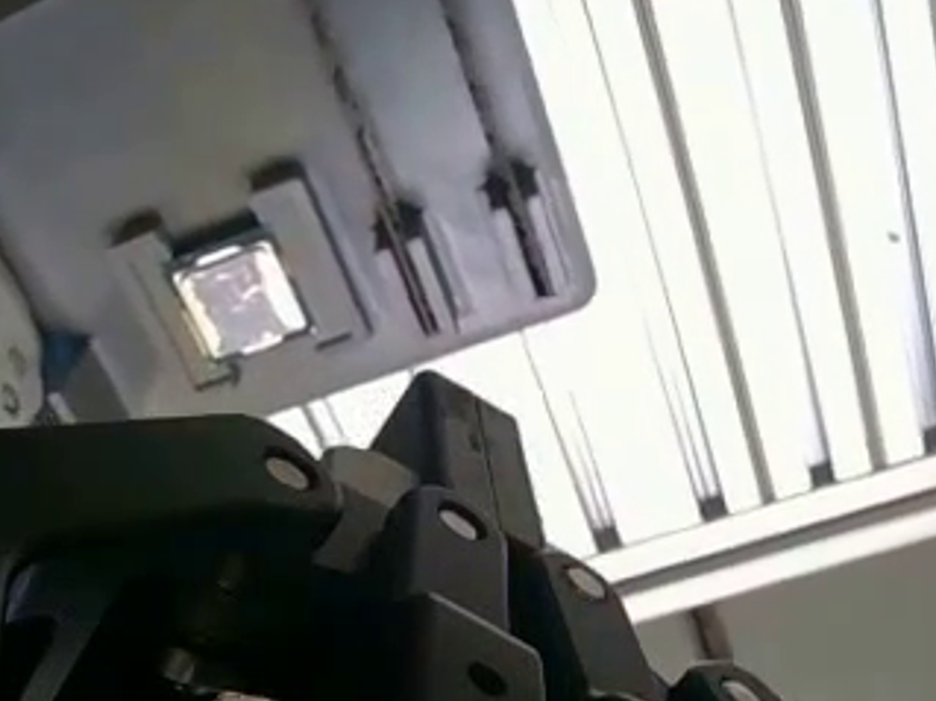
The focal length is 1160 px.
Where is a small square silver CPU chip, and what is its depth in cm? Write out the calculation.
Position in the image: (239, 294)
Endpoints: (219, 251), (261, 351)
Size in pixels = √((261 − 219)² + (351 − 251)²) = 108 px
Physical size ≈ 3.3 cm
Depth = focal length × physical size / size in pixels = 1160 × 3.3 / 108 = 35.4 cm
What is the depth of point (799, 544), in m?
0.420
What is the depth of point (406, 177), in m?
0.343
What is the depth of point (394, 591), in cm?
10.4
